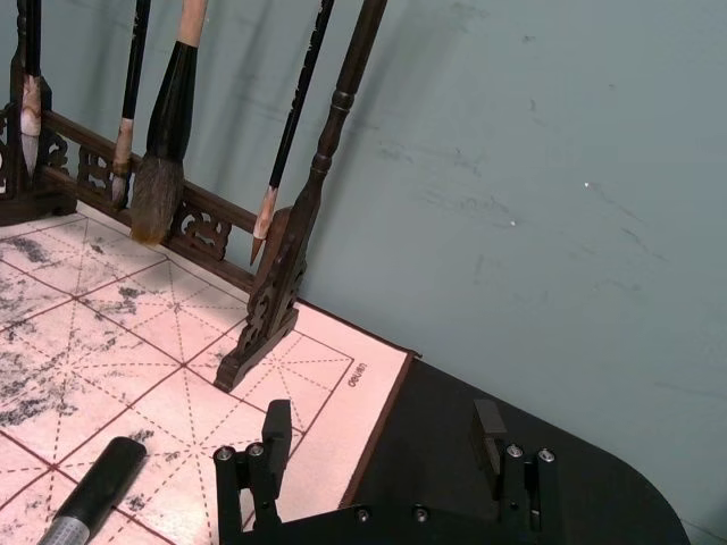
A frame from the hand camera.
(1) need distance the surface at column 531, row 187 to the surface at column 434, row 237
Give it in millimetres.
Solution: Approximately 91 millimetres
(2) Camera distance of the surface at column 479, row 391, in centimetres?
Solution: Approximately 40.8 centimetres
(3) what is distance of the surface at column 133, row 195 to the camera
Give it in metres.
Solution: Approximately 0.309 metres
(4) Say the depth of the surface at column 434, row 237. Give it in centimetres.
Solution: Approximately 40.2 centimetres
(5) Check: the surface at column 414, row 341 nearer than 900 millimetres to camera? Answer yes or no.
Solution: Yes
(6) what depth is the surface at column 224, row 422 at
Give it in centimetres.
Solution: Approximately 28.9 centimetres
